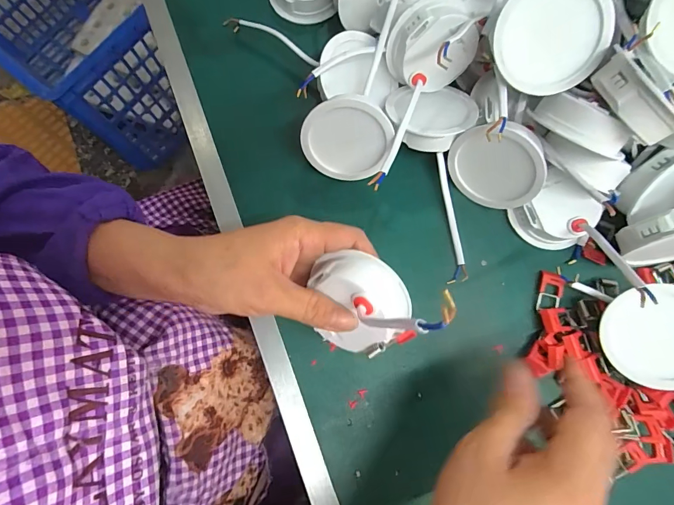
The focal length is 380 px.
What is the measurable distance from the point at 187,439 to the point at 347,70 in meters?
0.310

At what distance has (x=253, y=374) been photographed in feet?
1.130

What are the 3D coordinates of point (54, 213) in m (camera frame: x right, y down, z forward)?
(-0.186, -0.026, 0.247)

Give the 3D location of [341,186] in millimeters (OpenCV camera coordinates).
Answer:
(4, -57, 329)

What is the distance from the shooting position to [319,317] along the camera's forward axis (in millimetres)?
233

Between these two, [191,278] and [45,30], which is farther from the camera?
[45,30]

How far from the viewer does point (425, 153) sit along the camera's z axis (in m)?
0.315

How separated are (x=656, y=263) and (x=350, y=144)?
26.5 cm

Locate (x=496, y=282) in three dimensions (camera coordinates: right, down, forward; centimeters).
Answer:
(13.1, 2.4, 32.1)

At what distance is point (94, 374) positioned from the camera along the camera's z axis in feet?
0.688

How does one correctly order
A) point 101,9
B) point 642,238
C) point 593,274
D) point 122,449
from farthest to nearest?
point 101,9 → point 593,274 → point 642,238 → point 122,449

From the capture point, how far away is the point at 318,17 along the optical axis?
357 mm

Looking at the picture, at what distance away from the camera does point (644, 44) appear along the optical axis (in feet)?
0.801

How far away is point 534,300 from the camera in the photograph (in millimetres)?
319

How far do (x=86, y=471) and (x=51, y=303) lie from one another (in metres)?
0.089

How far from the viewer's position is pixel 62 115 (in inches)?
45.88

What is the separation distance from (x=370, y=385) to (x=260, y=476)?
168 millimetres

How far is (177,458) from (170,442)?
1.4 centimetres

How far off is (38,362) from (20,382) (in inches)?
0.41

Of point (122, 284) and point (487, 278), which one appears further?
point (487, 278)

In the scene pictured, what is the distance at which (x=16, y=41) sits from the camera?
110.3 cm

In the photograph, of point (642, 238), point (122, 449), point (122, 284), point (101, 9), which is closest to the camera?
point (122, 449)
